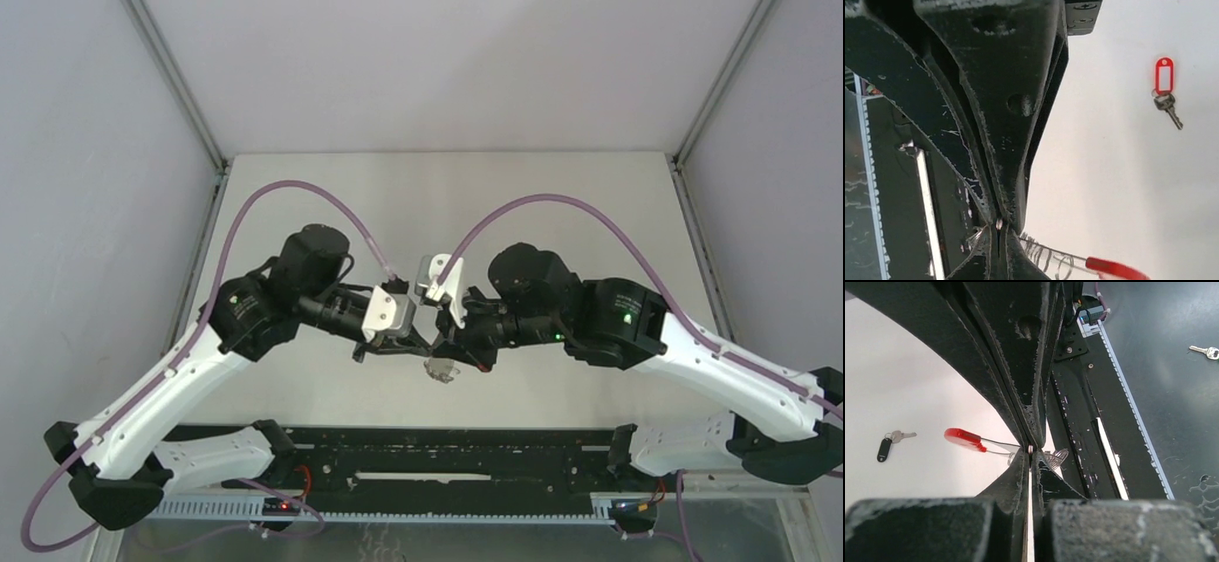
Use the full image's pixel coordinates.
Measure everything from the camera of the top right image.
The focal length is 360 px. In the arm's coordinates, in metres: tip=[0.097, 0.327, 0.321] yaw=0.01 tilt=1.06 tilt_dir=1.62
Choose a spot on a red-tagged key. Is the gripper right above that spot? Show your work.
Red-tagged key: at (1165, 80)
Going straight down, the gripper lands at: (1019, 245)
Offset right in the picture ~ 0.193 m
Offset up in the picture ~ 0.212 m
Picture right, in the arm's axes = (cos(yaw), sin(yaw)) = (cos(0.01), sin(0.01)) = (1.000, 0.010)
Picture up, in the arm's axes = (-sin(yaw), cos(yaw)) = (-0.010, 1.000)
Move = offset right * picture right + offset up * picture up = 0.193 * (1.000, 0.010) + 0.212 * (-0.010, 1.000) = (0.191, 0.214) m
New position = tip + move = (0.097, 0.327) + (0.191, 0.214) = (0.288, 0.541) m
Length of the move = sqrt(0.191**2 + 0.214**2) = 0.287 m
Lined up (within 0.02 m)? 0.287 >= 0.02, so no
